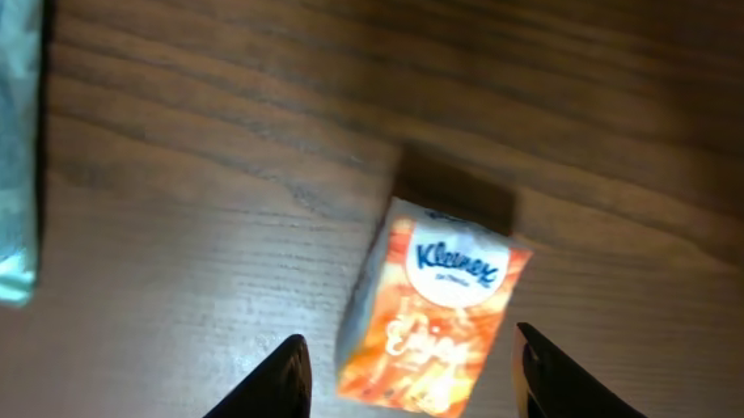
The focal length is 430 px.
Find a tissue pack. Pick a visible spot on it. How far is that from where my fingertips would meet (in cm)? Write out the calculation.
Where the fingertips would meet: pixel (398, 368), depth ≈ 9.5 cm
Tissue pack: pixel (434, 311), depth ≈ 14.5 cm
Forward = object depth - fingertip depth = 14.5 - 9.5 = 5.0 cm
Right of the fingertips ≈ 1.2 cm
Down from the fingertips ≈ -0.1 cm
Distance = √(forward² + right² + down²) = √(5.0² + 1.2² + (-0.1)²) = 5.1 cm
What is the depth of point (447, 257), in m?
0.144
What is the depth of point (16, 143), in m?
0.136
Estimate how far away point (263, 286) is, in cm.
17.0
